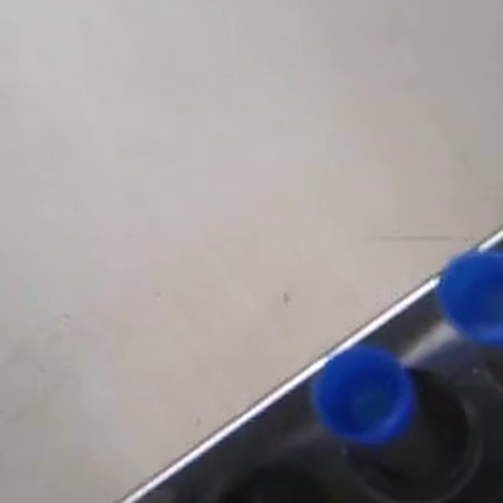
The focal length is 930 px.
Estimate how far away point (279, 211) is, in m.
0.24
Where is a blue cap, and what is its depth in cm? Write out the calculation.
Pixel: (361, 388)
Endpoints: (363, 346), (363, 445)
Span in the image = 445 - 346 = 99 px
Actual span ≈ 1.2 cm
Distance = focal length * actual span / span in the image = 930 * 1.2 / 99 = 11.3 cm
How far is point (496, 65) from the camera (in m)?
0.24
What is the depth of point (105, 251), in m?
0.24
